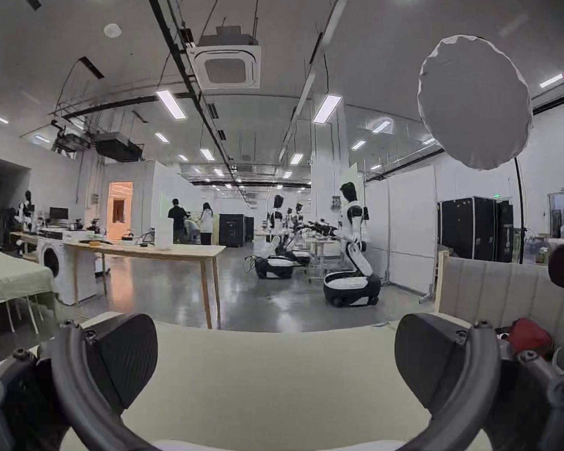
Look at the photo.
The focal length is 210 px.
Operator: Seen from the camera, which is farther off, the spot at (141, 311) or the spot at (209, 34)? Return JSON.
Robot: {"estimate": "spot at (209, 34)"}
Operator: Seen from the camera, which is farther off, the spot at (345, 83) or the spot at (315, 58)? Return JSON.
Robot: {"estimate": "spot at (345, 83)"}
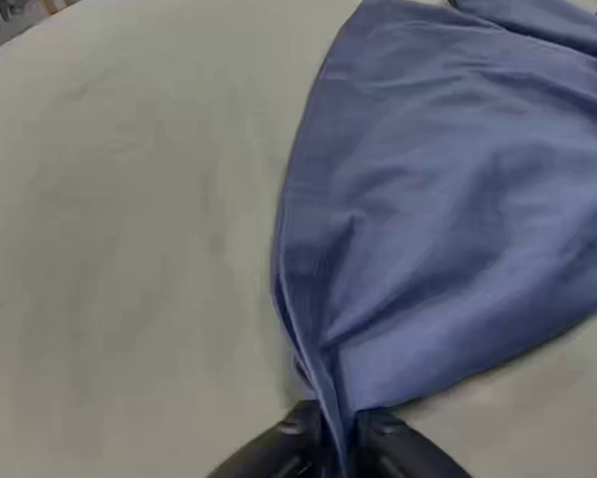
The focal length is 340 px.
Operator: Seen from the camera, which is farther off, the spot at (181, 197) or the spot at (178, 67)? Return JSON.
Robot: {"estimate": "spot at (178, 67)"}
Operator: Seen from the camera, which is farther off, the spot at (123, 52) or the spot at (51, 214)? Return JSON.
Robot: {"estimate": "spot at (123, 52)"}
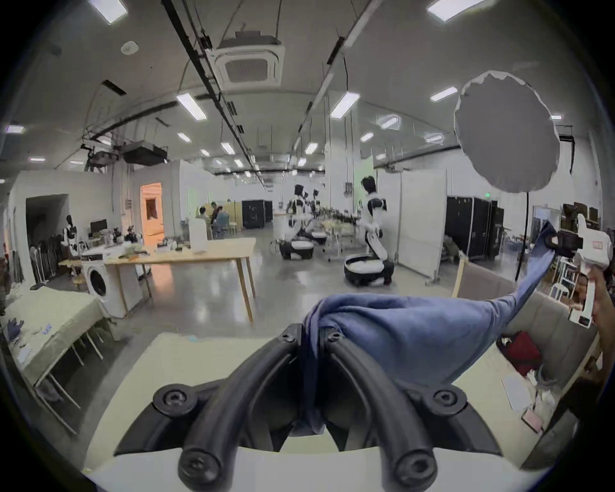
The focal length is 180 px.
Operator: Seen from the camera, which is farther off, the spot at (350, 279) or the spot at (275, 262)? Return JSON.
Robot: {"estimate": "spot at (275, 262)"}
Operator: Seen from the camera, which is farther off, the spot at (211, 288) or the spot at (313, 239)? Return JSON.
Robot: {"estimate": "spot at (313, 239)"}
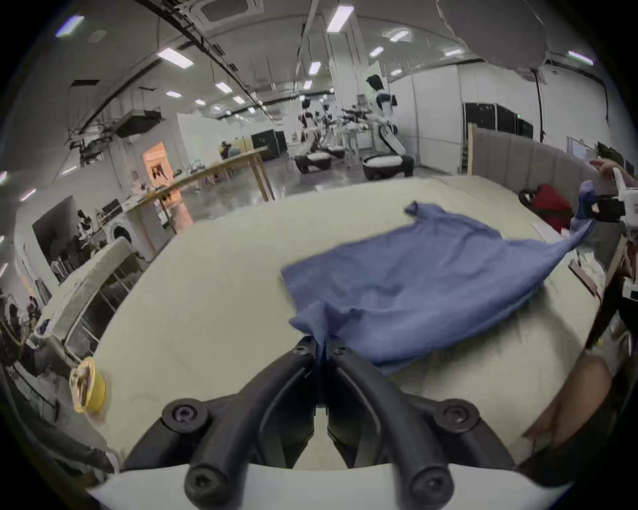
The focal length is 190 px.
Operator: Seen from the camera, which is farther off, the spot at (296, 280) or the spot at (276, 333)? Return JSON.
Robot: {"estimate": "spot at (296, 280)"}
Operator: Seen from the camera, which is farther off, the spot at (421, 184) or the spot at (279, 342)? Return JSON.
Robot: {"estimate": "spot at (421, 184)"}
